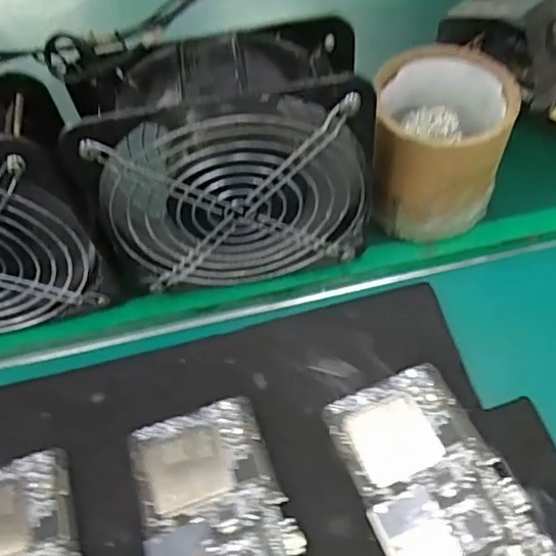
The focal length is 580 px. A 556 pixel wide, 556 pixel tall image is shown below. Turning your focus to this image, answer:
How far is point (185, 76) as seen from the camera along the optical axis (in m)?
0.272

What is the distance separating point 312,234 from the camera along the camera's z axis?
0.348 metres

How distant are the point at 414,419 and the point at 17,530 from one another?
8.64 inches

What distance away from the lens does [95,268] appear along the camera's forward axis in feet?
1.137

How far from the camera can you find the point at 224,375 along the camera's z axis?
360mm

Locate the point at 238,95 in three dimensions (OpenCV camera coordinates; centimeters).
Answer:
(-1.8, -8.2, 26.1)

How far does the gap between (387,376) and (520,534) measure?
0.340 ft

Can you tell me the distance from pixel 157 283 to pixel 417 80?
0.687 ft

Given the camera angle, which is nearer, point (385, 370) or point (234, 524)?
point (234, 524)

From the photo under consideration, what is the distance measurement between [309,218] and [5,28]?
1.407ft

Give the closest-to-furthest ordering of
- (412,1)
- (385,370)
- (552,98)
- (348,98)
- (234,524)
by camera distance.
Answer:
(348,98) → (234,524) → (385,370) → (552,98) → (412,1)

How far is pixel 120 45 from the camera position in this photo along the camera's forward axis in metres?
0.287

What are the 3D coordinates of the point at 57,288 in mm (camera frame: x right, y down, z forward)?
(-131, 6, 347)

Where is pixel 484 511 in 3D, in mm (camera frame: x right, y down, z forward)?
(105, 118, 297)

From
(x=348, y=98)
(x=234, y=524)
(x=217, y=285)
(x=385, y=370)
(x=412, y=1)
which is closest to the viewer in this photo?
(x=348, y=98)

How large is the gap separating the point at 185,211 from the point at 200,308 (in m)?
0.095

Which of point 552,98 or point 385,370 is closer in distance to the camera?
point 385,370

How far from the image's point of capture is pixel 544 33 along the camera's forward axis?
15.80 inches

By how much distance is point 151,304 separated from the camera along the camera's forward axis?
0.385 meters

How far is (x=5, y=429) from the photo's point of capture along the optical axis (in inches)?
13.53

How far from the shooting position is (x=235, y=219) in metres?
0.323

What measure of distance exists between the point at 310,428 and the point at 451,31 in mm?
334

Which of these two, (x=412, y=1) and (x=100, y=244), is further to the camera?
(x=412, y=1)
